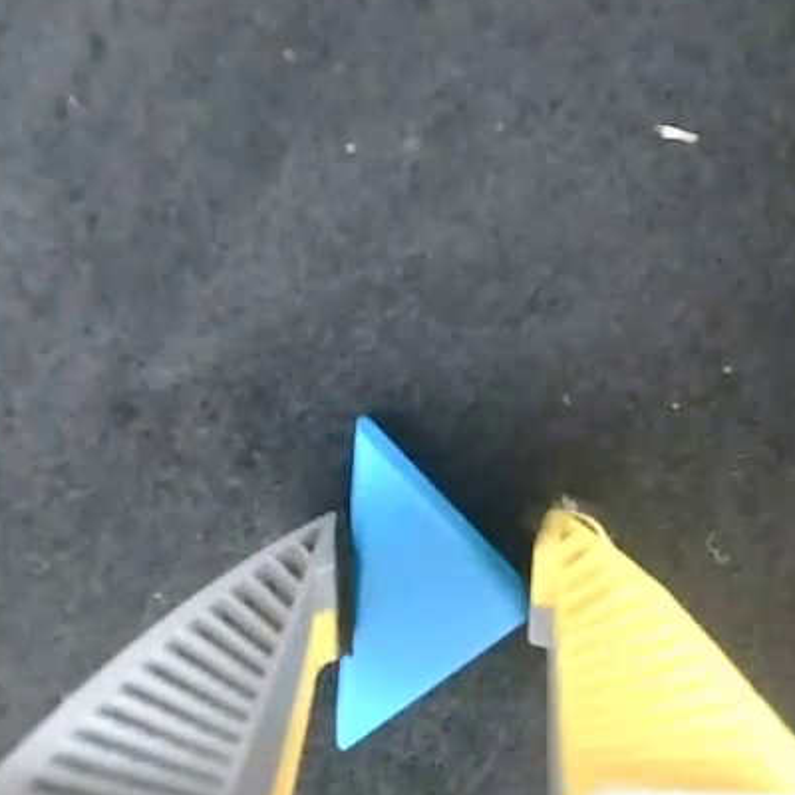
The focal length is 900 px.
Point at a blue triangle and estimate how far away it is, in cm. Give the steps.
Pixel: (416, 581)
Edge pixels: (353, 582), (525, 593)
Apparent span = √((525 − 353)² + (593 − 582)²) = 172 px
Physical span ≈ 2.1 cm
Depth = focal length × physical span ÷ apparent span = 900 × 2.1 ÷ 172 = 11.0 cm
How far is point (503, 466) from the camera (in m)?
0.113
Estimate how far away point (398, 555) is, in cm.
10.9
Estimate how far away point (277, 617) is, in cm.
10.3
